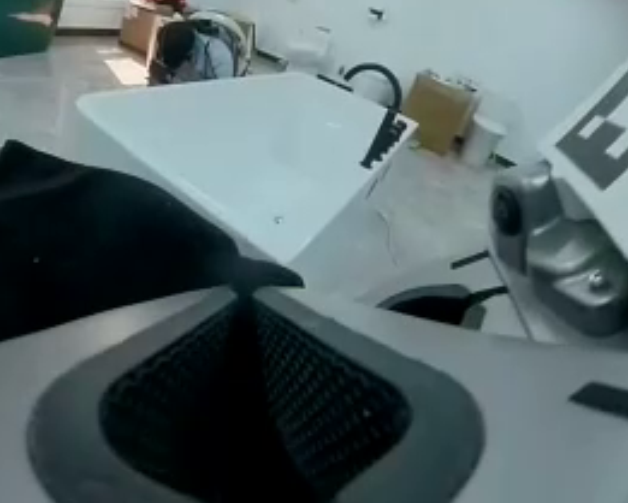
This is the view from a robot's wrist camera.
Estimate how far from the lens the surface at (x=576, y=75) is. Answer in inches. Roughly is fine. Along the camera's viewing axis, the surface at (x=576, y=75) is 131 inches out.
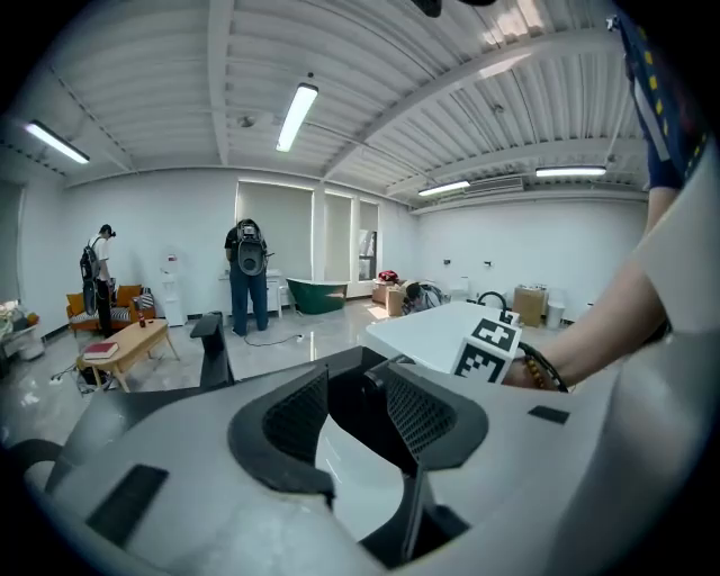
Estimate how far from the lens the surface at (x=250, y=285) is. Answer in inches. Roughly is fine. Along the camera's viewing axis, the surface at (x=250, y=285) is 84 inches out.
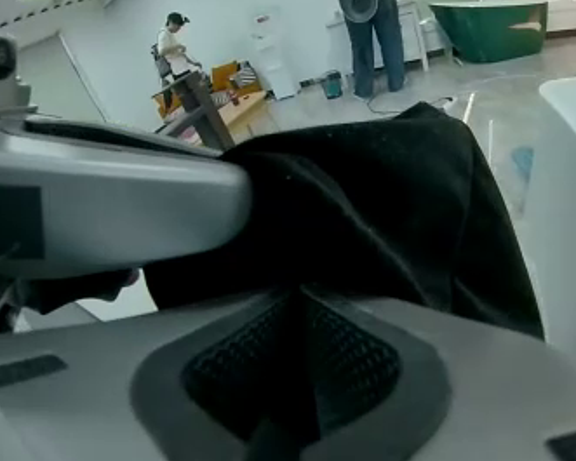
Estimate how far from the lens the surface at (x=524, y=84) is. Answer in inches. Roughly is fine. Along the camera's viewing axis, the surface at (x=524, y=84) is 57 inches out.
